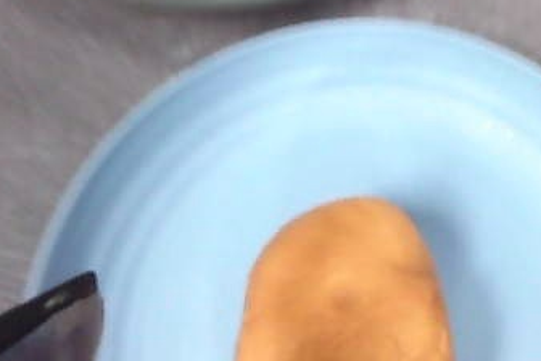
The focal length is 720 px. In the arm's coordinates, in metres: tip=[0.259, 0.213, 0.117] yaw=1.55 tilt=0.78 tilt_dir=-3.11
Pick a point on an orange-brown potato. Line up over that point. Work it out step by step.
Orange-brown potato: at (343, 360)
Spot straight below the gripper: (366, 336)
Offset right in the image ≈ -0.006 m
Offset up in the image ≈ -0.006 m
Image right, in the arm's axes = (cos(yaw), sin(yaw)) = (cos(1.55), sin(1.55)) = (0.021, 1.000)
Image up, in the arm's axes = (-sin(yaw), cos(yaw)) = (-1.000, 0.021)
Move = offset right * image right + offset up * image up = -0.006 * (0.021, 1.000) + (-0.006) * (-1.000, 0.021) = (0.006, -0.006) m
Goal = tip + move = (0.259, 0.213) + (0.006, -0.006) = (0.265, 0.207) m
Distance to move = sqrt(0.006^2 + (-0.006)^2) = 0.008 m
Already lined up (within 0.02 m)? 0.008 < 0.02, so yes
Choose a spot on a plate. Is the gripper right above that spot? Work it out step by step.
Plate: at (530, 199)
Spot straight below the gripper: (366, 336)
Offset right in the image ≈ 0.053 m
Offset up in the image ≈ 0.052 m
Image right, in the arm's axes = (cos(yaw), sin(yaw)) = (cos(1.55), sin(1.55)) = (0.021, 1.000)
Image up, in the arm's axes = (-sin(yaw), cos(yaw)) = (-1.000, 0.021)
Move = offset right * image right + offset up * image up = 0.053 * (0.021, 1.000) + 0.052 * (-1.000, 0.021) = (-0.051, 0.054) m
Goal = tip + move = (0.259, 0.213) + (-0.051, 0.054) = (0.208, 0.267) m
Distance to move = sqrt((-0.051)^2 + 0.054^2) = 0.074 m
Lined up (within 0.02 m)? 0.074 >= 0.02, so no
